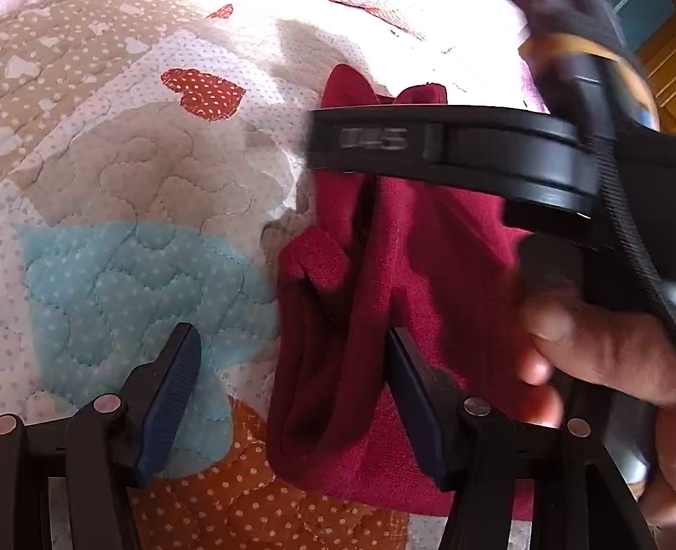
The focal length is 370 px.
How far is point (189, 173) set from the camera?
0.137 m

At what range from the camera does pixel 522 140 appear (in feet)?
0.221

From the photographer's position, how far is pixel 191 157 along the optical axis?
0.141 metres

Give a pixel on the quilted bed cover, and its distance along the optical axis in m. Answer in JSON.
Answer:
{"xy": [54, 189], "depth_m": 0.100}

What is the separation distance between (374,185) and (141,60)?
0.137 meters

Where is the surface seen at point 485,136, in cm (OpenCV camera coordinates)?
(3.3, -2.9, 7.3)

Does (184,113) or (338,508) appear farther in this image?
(184,113)

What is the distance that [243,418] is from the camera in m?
0.109

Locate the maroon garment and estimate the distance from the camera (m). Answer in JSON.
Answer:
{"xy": [366, 286], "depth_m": 0.132}

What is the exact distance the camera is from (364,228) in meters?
0.152

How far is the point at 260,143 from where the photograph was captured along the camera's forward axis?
16.8 cm

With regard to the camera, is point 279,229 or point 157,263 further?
point 279,229

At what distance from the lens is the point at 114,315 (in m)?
0.099

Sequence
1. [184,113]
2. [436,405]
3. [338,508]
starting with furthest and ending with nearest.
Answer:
[184,113], [338,508], [436,405]

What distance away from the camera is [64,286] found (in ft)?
0.303

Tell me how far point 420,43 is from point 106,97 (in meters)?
0.388

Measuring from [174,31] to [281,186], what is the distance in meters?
0.128

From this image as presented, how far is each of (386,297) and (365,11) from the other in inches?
15.00

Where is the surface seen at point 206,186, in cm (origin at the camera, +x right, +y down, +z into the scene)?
(-5.3, -3.5, 14.0)
